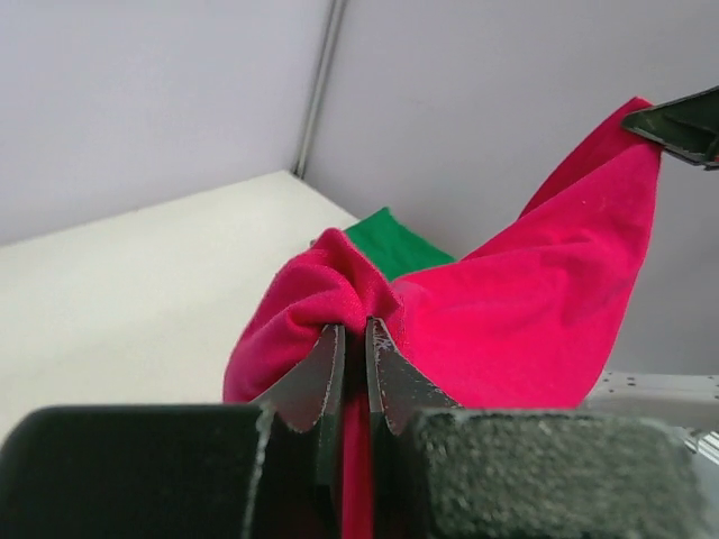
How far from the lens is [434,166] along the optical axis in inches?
37.27

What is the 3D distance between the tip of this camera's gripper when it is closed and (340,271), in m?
0.022

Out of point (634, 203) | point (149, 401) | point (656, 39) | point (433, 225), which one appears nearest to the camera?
point (634, 203)

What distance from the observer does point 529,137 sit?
0.814 meters

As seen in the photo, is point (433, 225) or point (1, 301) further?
point (433, 225)

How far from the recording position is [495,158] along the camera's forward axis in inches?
34.00

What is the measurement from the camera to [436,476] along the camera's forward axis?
0.032 metres

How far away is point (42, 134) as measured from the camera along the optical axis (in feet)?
2.107

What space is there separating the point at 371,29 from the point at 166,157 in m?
0.495

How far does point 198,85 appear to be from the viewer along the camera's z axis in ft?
2.614

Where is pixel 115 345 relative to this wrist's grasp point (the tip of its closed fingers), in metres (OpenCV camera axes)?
(-0.337, 0.077, 0.450)

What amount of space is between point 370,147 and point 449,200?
0.230 meters

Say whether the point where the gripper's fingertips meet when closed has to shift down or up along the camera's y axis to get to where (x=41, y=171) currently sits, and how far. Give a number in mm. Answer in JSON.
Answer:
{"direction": "up", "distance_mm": 180}

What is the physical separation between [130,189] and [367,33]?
1.889 ft

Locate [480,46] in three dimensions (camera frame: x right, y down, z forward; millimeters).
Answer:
(218, -425, 807)

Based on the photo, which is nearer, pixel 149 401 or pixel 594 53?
pixel 149 401

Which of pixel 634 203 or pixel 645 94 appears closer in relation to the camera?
pixel 634 203

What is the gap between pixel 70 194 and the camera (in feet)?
2.400

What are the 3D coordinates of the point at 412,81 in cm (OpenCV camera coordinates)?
(10.5, -40.3, 90.7)

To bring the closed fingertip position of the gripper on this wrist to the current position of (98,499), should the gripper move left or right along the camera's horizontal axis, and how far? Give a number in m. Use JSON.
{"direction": "left", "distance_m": 0.017}

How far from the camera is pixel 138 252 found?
74.8cm

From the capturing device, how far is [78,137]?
686 mm

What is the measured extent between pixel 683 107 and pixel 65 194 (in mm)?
854

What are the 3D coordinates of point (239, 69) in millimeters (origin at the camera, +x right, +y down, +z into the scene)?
(-236, -400, 844)

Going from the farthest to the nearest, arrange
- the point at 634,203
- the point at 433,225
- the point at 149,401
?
the point at 433,225
the point at 149,401
the point at 634,203

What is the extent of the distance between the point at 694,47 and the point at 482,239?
458mm

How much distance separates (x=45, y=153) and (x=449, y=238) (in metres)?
0.757
